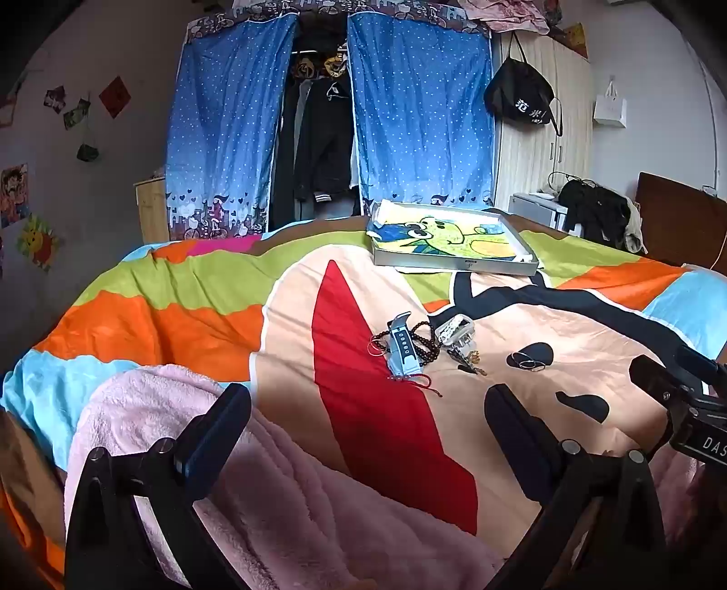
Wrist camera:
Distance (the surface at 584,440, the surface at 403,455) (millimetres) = 217
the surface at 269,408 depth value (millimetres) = 259
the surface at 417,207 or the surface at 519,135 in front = surface at 417,207
